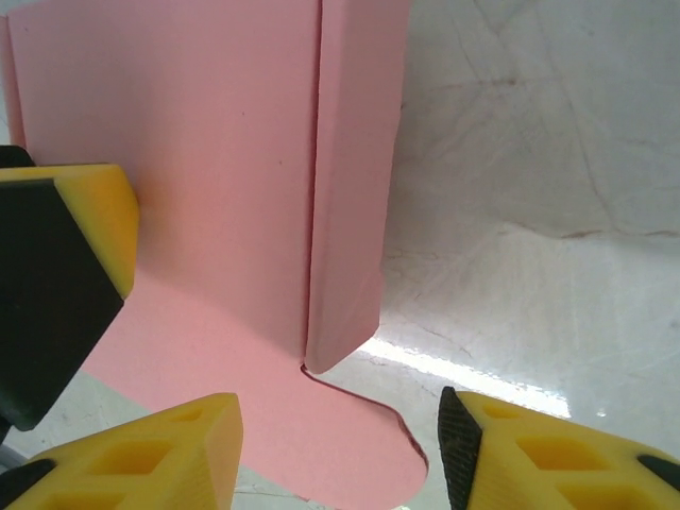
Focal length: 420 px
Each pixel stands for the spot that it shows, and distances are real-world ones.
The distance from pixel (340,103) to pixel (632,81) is 9.2 cm.
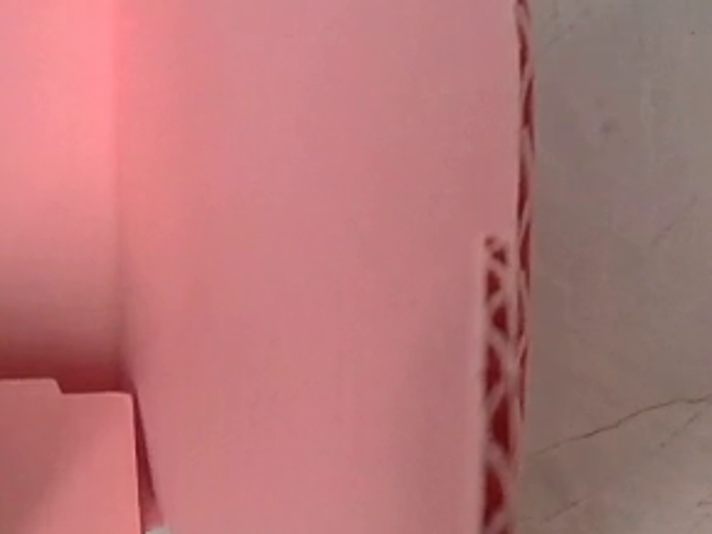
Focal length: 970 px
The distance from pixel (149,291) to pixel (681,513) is 11.4 cm.
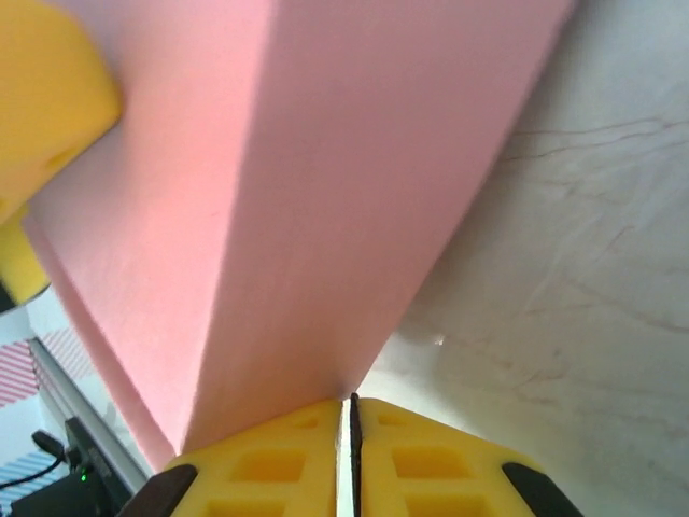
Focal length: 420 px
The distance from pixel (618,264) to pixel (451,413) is 4.9 cm.
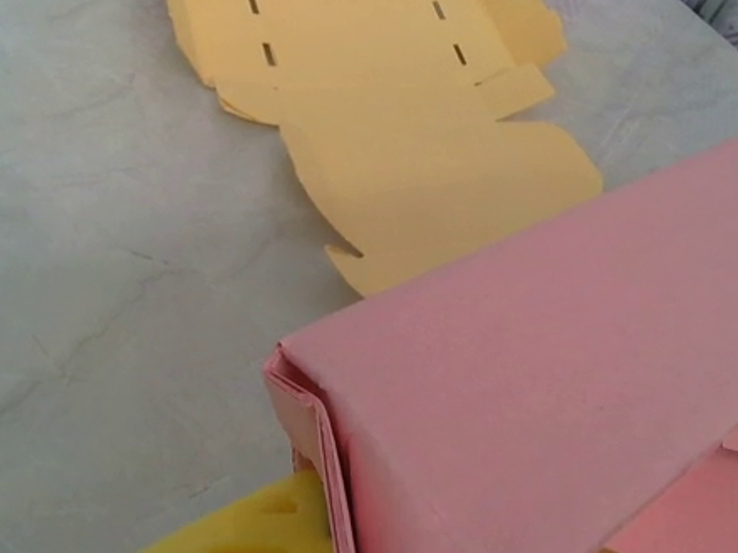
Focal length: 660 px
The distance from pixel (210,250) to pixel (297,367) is 24.3 cm.
